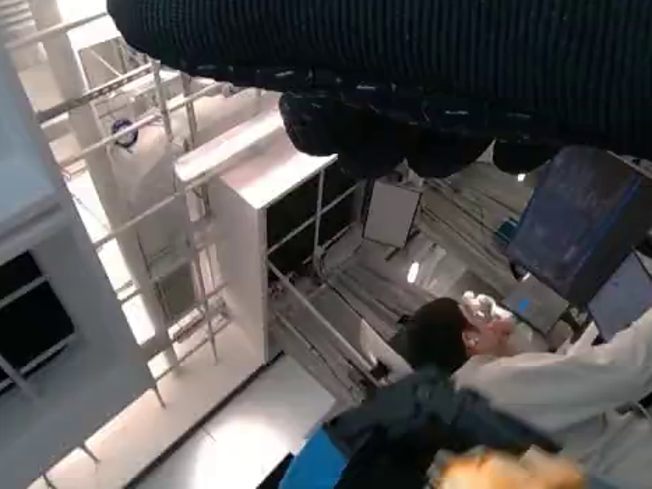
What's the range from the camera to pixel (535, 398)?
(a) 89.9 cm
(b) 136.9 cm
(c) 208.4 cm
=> a
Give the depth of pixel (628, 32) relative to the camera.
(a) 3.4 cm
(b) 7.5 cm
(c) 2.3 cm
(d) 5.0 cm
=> d
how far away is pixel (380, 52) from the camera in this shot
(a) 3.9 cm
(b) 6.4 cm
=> b
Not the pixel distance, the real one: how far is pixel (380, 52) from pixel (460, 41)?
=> 0.9 cm.
